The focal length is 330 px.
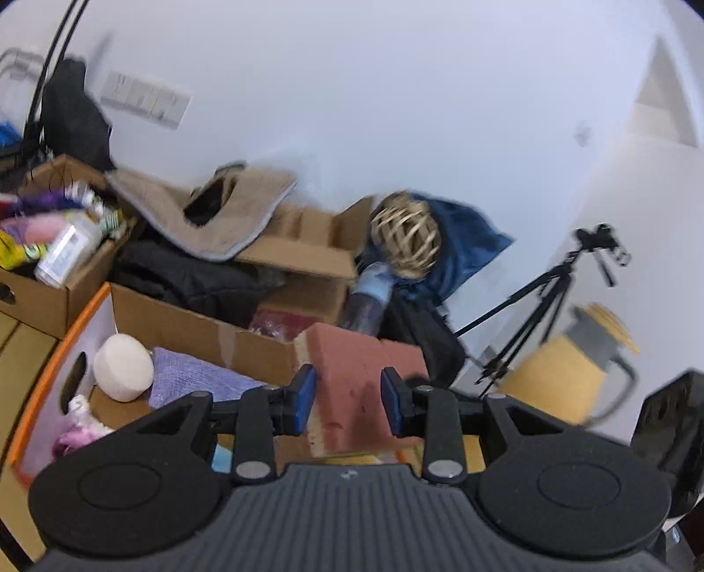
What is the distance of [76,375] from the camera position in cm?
20.2

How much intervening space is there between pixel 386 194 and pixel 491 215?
389 mm

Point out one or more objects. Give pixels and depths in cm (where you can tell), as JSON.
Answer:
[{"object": "beige mat", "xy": [220, 207]}, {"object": "lilac cloth", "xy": [194, 379], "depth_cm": 28.4}, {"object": "clear bottle", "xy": [368, 295]}, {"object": "orange-edged cardboard box", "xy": [66, 348]}, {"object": "white round sponge", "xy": [123, 368], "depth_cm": 23.7}, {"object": "yellow jug", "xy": [568, 370], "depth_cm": 34.6}]

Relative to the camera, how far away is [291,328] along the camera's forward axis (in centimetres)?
52.7

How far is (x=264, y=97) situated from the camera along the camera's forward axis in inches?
26.84

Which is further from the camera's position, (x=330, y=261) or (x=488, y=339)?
(x=488, y=339)

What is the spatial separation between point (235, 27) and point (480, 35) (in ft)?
2.224

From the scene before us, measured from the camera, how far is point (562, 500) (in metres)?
0.042

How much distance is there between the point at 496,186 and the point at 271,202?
76.7cm

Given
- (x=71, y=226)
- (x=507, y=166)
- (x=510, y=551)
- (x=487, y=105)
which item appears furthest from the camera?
(x=507, y=166)

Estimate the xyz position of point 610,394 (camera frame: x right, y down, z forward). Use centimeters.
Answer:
(110.8, 42.6, 102.5)

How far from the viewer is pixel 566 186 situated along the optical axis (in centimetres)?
101.8

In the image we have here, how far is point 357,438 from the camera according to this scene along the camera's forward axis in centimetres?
13.8

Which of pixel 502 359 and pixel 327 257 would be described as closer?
pixel 327 257

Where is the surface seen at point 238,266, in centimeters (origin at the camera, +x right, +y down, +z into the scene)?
(-14.5, -3.6, 40.6)

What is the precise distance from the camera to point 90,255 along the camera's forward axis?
266 millimetres

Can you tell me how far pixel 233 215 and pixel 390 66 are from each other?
0.594 meters

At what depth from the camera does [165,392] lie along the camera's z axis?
0.253 meters
